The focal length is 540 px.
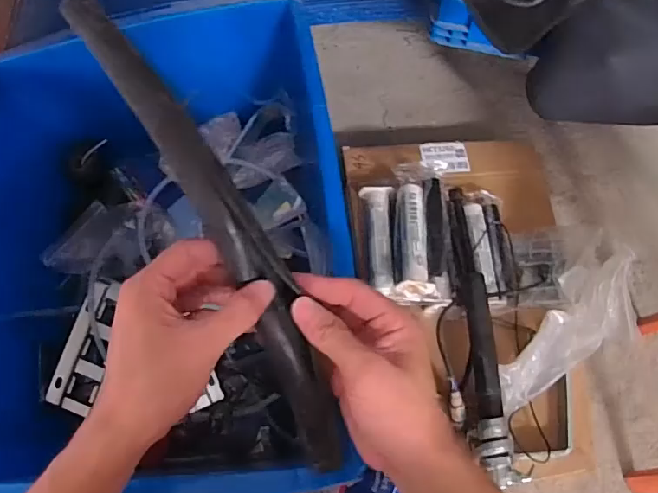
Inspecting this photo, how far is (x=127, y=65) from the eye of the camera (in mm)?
314

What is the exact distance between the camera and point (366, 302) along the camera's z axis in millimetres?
357

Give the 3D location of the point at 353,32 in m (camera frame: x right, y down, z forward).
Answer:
(0.053, -0.415, 0.976)

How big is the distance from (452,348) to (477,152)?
30.9 centimetres

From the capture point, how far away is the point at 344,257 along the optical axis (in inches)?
18.99

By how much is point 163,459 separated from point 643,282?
2.658 feet

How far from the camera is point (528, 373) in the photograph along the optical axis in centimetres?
61.2

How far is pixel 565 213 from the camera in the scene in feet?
2.783

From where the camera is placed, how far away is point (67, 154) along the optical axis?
714mm

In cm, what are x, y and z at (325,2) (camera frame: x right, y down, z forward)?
(0.1, -37.8, 76.3)

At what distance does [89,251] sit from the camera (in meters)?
0.704

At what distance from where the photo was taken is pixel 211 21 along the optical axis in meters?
0.602

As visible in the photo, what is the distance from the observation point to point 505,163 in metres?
0.795

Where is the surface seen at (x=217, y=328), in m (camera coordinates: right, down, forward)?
(-0.068, 0.050, 0.319)
